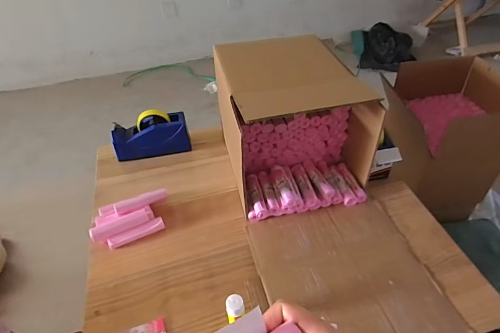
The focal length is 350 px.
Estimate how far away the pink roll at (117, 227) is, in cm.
75.8
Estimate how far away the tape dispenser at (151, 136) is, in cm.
93.9
